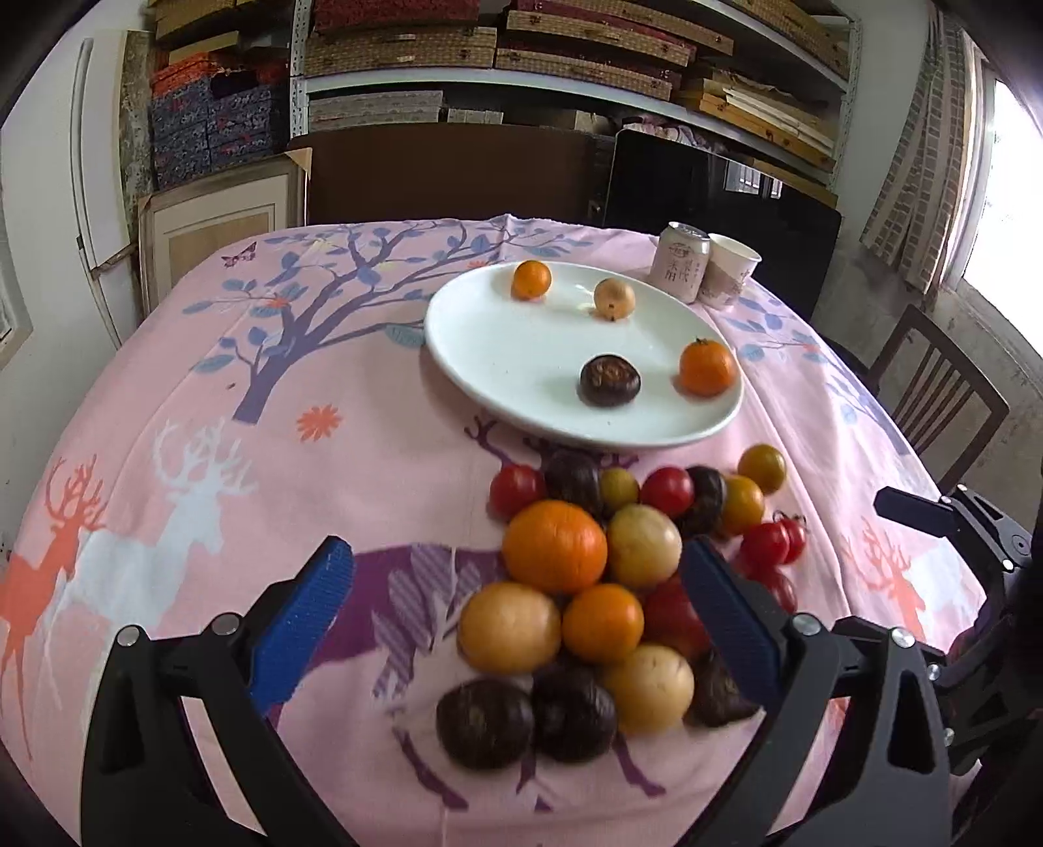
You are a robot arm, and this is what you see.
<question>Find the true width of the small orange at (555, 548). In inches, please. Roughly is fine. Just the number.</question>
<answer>2</answer>
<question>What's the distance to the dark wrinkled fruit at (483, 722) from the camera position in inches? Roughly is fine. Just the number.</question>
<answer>5</answer>
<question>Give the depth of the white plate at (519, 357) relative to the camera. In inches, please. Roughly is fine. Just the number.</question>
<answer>12</answer>
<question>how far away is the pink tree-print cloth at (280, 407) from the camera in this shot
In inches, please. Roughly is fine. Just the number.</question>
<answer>10</answer>
